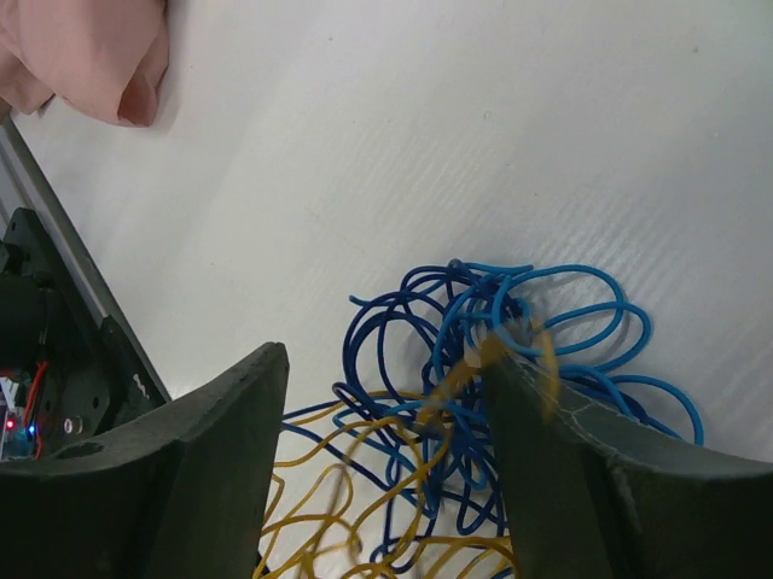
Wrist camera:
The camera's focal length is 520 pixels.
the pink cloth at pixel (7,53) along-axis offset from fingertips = 0.260m.
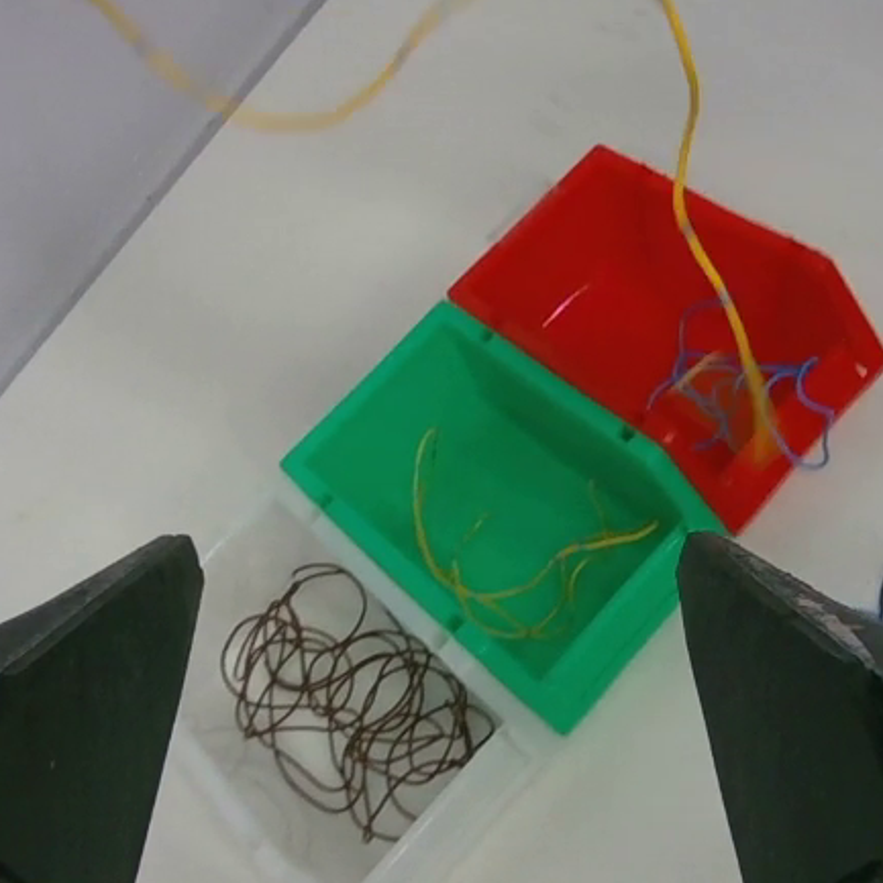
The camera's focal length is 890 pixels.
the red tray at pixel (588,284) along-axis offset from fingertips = 0.320m.
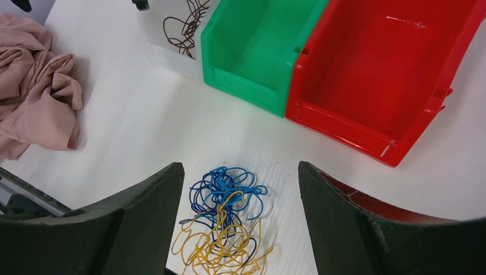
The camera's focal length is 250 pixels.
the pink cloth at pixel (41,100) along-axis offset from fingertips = 0.226m.
